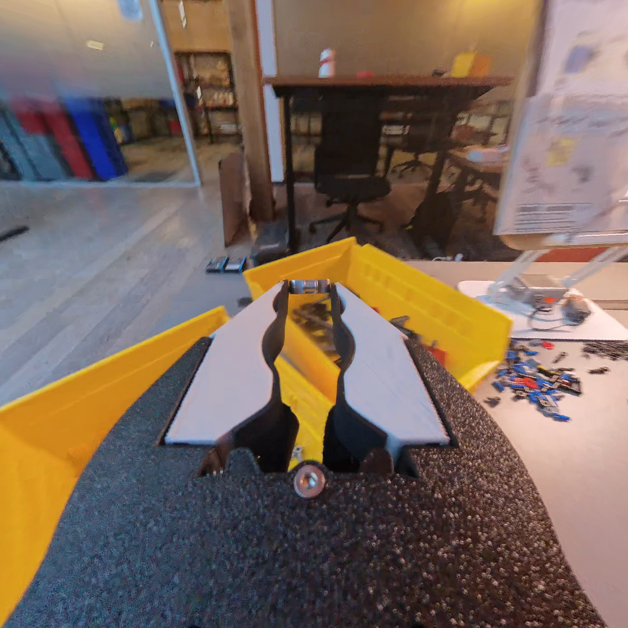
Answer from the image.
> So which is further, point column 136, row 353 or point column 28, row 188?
point column 28, row 188
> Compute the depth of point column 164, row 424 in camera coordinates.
0.07 meters
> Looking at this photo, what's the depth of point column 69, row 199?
3.16 meters
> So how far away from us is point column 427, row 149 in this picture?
3.44 meters
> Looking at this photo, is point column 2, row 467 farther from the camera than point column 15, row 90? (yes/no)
no
